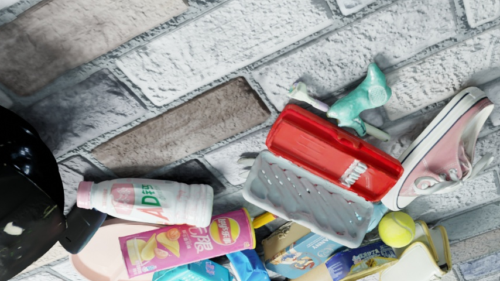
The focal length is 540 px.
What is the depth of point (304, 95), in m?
0.744
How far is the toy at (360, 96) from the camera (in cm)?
72.4
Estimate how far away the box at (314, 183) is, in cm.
77.3
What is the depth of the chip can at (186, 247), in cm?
87.5
